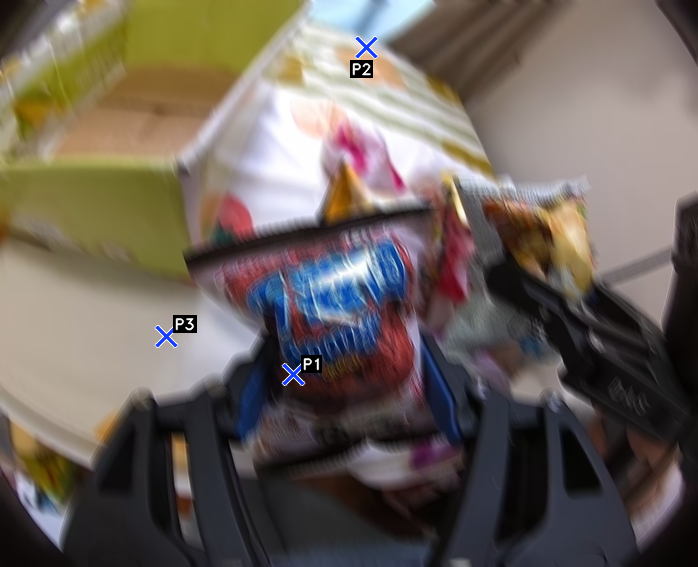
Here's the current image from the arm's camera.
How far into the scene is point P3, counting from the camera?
154 mm

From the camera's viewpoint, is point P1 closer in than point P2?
yes

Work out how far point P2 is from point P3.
1262 mm

